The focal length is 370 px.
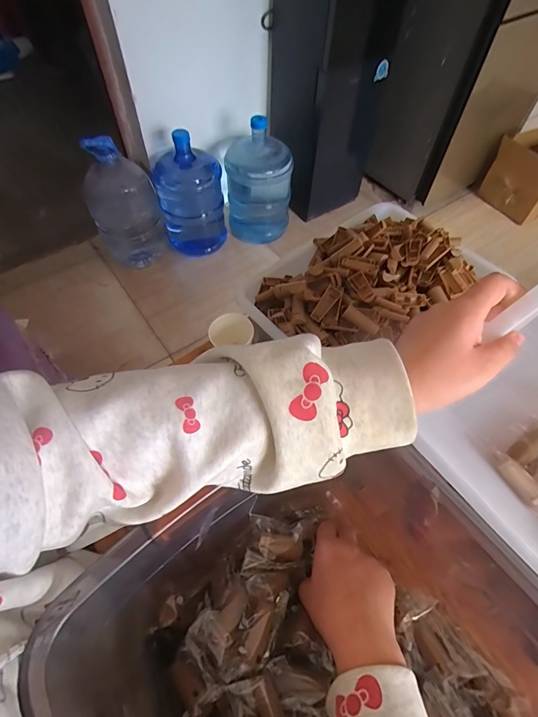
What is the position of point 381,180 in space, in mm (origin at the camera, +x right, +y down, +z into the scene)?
(521, -828, 1695)

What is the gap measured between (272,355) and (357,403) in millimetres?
67

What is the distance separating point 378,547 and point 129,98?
151.0 centimetres

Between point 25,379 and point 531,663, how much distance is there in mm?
582

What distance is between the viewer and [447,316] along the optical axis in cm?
26.4

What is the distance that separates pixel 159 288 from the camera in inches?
59.97

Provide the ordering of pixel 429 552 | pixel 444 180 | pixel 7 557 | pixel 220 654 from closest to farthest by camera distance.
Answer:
pixel 7 557, pixel 220 654, pixel 429 552, pixel 444 180

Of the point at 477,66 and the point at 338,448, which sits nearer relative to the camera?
the point at 338,448

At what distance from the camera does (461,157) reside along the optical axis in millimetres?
1545

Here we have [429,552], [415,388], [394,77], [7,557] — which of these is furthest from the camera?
[394,77]

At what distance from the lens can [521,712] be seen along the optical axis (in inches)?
11.60

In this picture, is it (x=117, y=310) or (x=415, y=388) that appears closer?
(x=415, y=388)

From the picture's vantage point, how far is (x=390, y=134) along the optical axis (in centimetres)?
155.2

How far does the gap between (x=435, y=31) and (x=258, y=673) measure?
1807 mm

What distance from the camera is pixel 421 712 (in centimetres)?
24.7

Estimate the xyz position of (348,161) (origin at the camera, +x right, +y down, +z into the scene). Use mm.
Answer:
(358, -888, 1641)

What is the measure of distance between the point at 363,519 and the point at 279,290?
333 millimetres

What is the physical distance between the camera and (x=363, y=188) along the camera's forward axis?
68.39 inches

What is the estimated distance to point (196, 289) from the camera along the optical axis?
4.900 feet

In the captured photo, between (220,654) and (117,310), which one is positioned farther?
(117,310)

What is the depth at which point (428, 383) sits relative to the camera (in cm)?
25.6

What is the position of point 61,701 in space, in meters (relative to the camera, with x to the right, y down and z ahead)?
(-0.131, 0.217, 0.231)

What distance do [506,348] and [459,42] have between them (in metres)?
1.57
